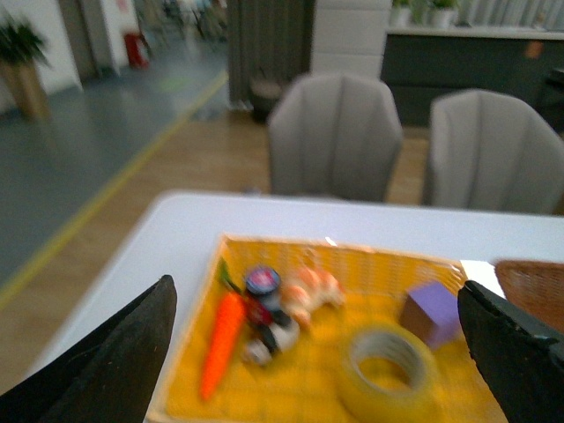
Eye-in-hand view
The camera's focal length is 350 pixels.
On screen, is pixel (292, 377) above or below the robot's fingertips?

Below.

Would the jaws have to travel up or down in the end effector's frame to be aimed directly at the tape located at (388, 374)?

Down.

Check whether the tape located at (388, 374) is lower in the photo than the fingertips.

Yes.

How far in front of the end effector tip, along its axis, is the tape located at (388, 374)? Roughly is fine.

18 cm.

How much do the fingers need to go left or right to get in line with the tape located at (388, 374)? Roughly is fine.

Right 12 cm.

